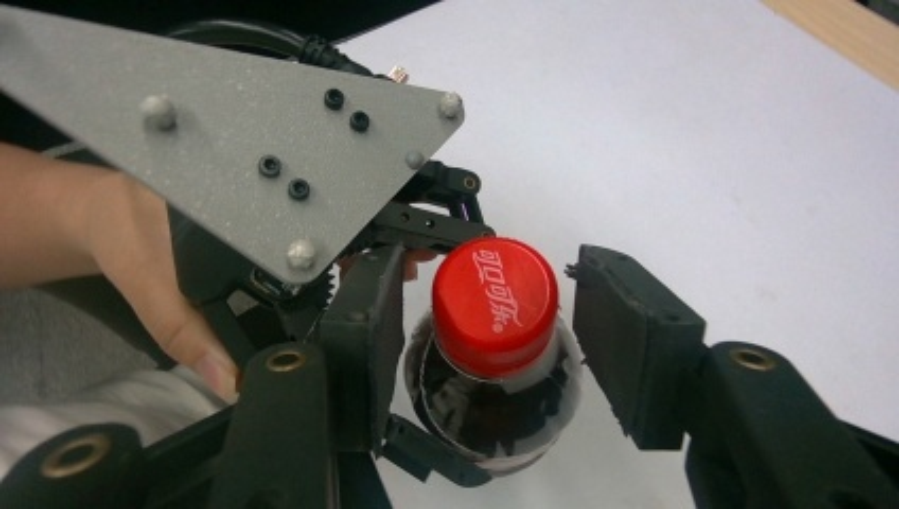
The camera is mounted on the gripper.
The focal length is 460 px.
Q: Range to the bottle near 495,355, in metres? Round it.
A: Approximately 0.11 m.
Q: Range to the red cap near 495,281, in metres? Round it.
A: Approximately 0.11 m.
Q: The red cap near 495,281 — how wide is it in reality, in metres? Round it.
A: 0.03 m or so.
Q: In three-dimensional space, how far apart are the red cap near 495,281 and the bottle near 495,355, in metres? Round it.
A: Just about 0.02 m.
